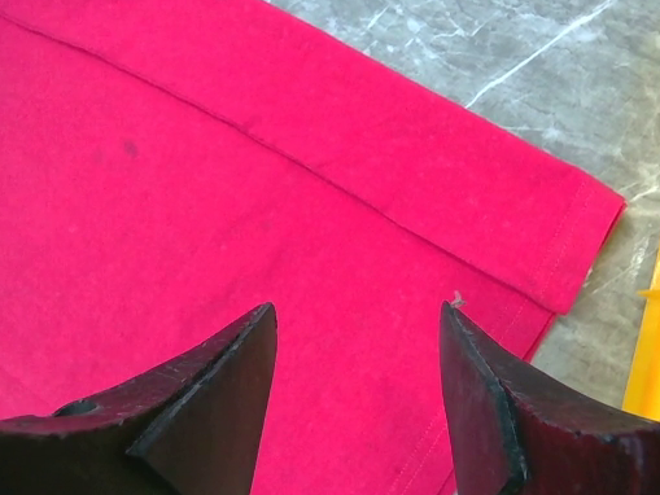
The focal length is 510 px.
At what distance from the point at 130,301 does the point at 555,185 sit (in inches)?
9.52

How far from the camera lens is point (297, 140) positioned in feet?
0.95

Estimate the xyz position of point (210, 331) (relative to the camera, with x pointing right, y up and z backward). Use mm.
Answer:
(-66, -46, -288)

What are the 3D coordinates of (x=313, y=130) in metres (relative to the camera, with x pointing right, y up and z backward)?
(-0.009, 0.066, -0.289)

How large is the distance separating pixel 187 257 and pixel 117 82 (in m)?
0.12

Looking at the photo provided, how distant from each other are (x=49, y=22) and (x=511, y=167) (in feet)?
0.96

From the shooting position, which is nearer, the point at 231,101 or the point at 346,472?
the point at 346,472

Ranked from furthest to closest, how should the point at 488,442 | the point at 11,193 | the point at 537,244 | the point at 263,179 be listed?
the point at 11,193
the point at 263,179
the point at 537,244
the point at 488,442

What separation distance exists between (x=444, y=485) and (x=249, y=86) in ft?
0.80

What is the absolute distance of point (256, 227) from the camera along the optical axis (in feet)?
0.95

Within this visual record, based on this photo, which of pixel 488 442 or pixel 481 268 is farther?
pixel 481 268

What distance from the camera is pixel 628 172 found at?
10.27 inches

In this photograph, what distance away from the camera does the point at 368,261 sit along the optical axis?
277 millimetres

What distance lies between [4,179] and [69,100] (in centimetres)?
6.1

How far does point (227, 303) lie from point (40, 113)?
6.56 inches

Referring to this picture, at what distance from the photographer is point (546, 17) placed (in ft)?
0.91

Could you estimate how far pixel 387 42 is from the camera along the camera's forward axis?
0.29 meters

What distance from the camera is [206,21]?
1.014 feet

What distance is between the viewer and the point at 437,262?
0.27 meters

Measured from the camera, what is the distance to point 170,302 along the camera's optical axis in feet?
0.97

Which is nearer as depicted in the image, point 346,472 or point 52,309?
point 346,472

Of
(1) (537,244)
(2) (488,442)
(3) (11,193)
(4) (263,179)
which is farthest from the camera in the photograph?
(3) (11,193)

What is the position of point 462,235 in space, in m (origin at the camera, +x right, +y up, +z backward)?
(0.070, 0.007, -0.267)
